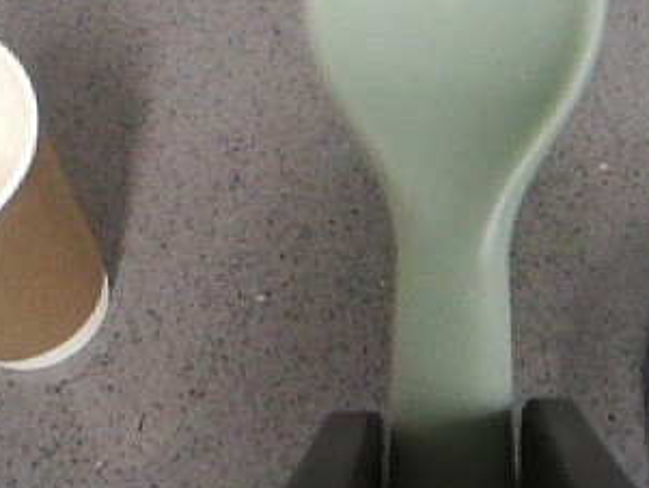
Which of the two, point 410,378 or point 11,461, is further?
point 11,461

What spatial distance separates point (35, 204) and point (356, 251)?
0.146 metres

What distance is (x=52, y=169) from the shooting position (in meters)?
0.346

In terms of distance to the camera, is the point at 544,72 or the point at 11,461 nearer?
the point at 544,72

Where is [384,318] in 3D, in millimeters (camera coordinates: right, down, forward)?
(24, 30, 428)

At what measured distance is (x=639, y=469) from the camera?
38.9 centimetres

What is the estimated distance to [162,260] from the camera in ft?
1.473

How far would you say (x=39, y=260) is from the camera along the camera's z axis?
0.357m

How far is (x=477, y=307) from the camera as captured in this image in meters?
0.126

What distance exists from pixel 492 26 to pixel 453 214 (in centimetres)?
3.3

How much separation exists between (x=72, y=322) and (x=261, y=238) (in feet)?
0.273

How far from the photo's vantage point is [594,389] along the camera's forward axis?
0.405m

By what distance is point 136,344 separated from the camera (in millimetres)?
433

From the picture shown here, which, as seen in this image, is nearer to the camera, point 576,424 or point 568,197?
point 576,424

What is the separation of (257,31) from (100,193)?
0.344 feet

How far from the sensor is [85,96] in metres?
0.490

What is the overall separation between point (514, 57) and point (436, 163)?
2.1 cm

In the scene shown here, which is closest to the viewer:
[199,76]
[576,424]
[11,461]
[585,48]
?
[576,424]

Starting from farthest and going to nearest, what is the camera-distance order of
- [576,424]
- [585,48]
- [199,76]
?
[199,76], [585,48], [576,424]

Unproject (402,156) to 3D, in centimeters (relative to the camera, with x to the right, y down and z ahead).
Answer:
(1.1, -1.2, 14.4)

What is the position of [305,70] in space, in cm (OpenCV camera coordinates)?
(-0.9, -7.9, 48.4)

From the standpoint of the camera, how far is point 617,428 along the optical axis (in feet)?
1.304

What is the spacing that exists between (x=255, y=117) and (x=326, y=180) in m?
0.046
